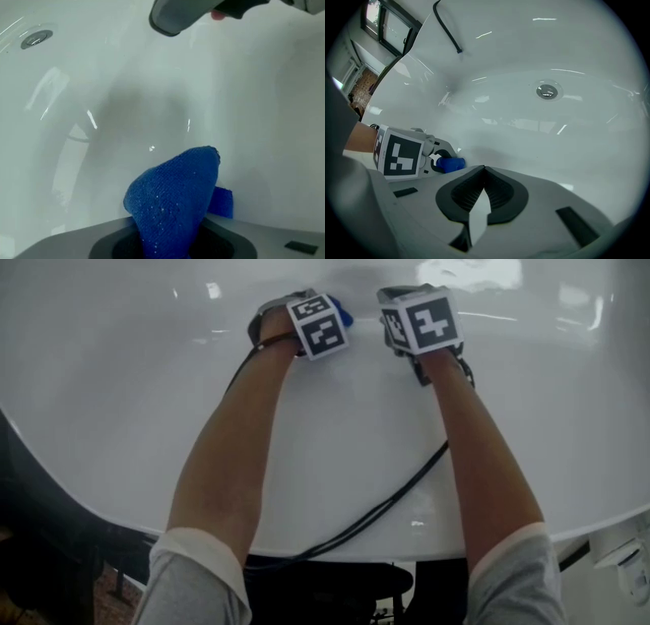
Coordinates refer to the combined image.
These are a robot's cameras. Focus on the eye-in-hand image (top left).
**Question:** Distance of pixel (79, 64) relative to the blue cloth seen at (172, 205)?
**Answer:** 21.5 cm

**Question:** Can you tell me whether pixel (119, 224) or pixel (179, 101) is closer to the camera?
**Answer:** Pixel (119, 224)

**Question:** For this image, determine the depth of pixel (160, 225).
**Answer:** 6.1 cm

**Question:** Is the blue cloth seen at (172, 205) more remote from the camera than pixel (79, 64)? (Y/N)
**Answer:** N

**Question:** Tell me which of pixel (70, 115) and pixel (126, 65) sits nearer to the lens.
**Answer:** Pixel (70, 115)

**Question:** Kindly provide the distance between pixel (179, 101) and pixel (119, 224).
**Answer:** 16.1 cm

**Question:** For this image, determine the depth of pixel (101, 93).
**Answer:** 14.9 cm

